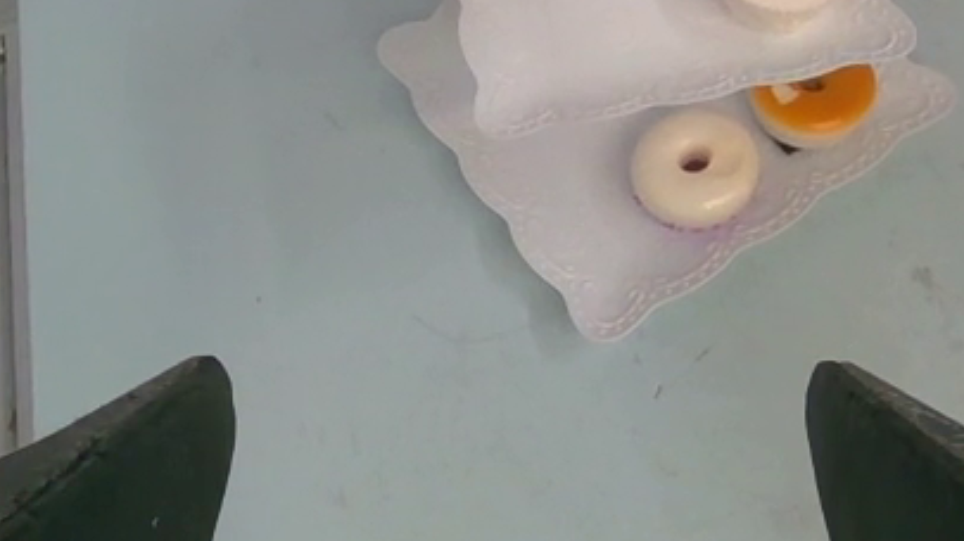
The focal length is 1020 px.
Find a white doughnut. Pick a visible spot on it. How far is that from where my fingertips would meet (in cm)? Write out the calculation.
Where the fingertips would meet: at (507, 383), depth ≈ 14.9 cm
White doughnut: at (696, 164), depth ≈ 55.3 cm
Ahead = object depth - fingertip depth = 55.3 - 14.9 = 40.4 cm
Right of the fingertips ≈ 9.5 cm
Down from the fingertips ≈ -7.0 cm
Distance = √(ahead² + right² + down²) = √(40.4² + 9.5² + (-7.0)²) = 42.1 cm
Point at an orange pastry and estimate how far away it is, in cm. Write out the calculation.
Location: (808, 115)
Edges: (761, 125), (876, 96)
Apparent size = √((876 - 761)² + (125 - 96)²) = 119 px
Physical size ≈ 6.2 cm
Distance from the camera = focal length × physical size / apparent size = 1020 × 6.2 / 119 = 53.1 cm
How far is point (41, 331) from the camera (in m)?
0.606
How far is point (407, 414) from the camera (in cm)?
55.1
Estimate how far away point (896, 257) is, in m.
0.543
